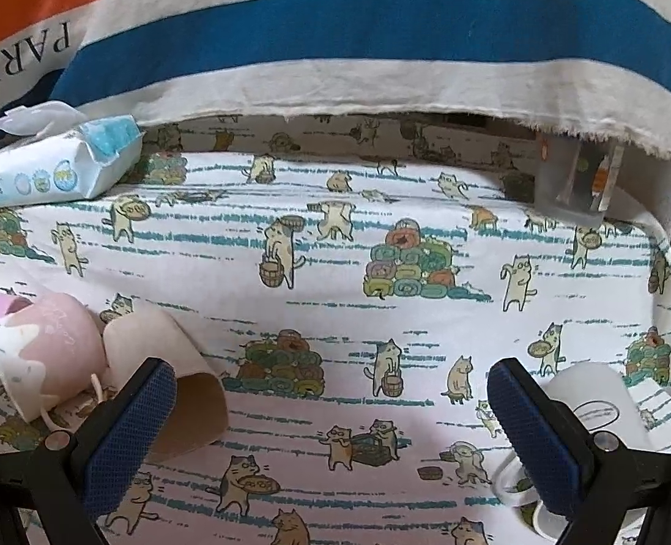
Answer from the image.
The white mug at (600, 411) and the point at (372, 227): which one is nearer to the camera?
The white mug at (600, 411) is closer.

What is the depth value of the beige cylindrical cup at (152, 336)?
I'd estimate 0.241 m.

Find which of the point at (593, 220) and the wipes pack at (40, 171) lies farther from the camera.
The point at (593, 220) is the more distant one.

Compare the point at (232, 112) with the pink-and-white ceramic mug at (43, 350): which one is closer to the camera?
It looks like the pink-and-white ceramic mug at (43, 350) is nearer.

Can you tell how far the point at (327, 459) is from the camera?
Depth: 0.236 m.

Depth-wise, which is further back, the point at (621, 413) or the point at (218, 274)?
The point at (218, 274) is further away.

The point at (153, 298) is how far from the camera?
The camera is 0.289 m from the point at (153, 298).

